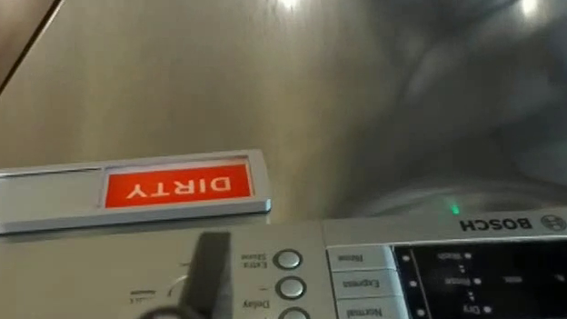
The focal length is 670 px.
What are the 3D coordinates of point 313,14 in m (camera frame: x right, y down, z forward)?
(0.029, -0.136, 0.634)

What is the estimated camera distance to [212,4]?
0.654m

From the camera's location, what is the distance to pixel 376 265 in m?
0.293

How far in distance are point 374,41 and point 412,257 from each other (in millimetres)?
314

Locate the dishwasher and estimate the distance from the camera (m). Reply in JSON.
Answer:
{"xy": [278, 73], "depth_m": 0.515}

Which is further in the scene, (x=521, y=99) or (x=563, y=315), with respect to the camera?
(x=521, y=99)

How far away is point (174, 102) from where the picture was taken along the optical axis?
0.468 m

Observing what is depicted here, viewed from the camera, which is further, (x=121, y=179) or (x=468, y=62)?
(x=468, y=62)

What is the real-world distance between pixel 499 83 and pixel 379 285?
278 millimetres

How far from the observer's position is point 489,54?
55.8 cm

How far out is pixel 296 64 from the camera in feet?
1.737

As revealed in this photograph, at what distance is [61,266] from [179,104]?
0.190 m

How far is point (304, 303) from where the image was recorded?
0.277 m

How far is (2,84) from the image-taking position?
50.3 centimetres

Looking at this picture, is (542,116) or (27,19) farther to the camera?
(27,19)

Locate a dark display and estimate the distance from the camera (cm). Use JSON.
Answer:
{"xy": [506, 281], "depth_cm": 28.9}

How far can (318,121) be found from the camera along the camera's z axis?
44.8 cm

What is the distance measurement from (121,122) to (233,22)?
207 mm

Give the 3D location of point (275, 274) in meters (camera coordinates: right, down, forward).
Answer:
(-0.003, 0.051, 0.289)
